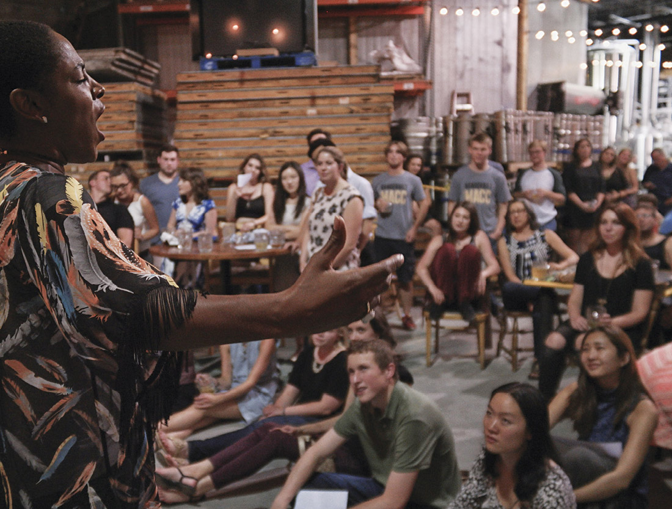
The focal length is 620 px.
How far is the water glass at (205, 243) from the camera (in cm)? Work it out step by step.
Edges: (205, 231), (205, 252)
Actual size ≈ 16.3 cm
Apparent size = 252 − 231 = 21 px
Depth = focal length × actual size / apparent size = 620 × 16.3 / 21 = 481.2 cm
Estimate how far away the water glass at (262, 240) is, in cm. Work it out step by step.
Edges: (261, 228), (261, 250)
Actual size ≈ 16.9 cm
Apparent size = 250 − 228 = 22 px
Depth = focal length × actual size / apparent size = 620 × 16.9 / 22 = 476.3 cm
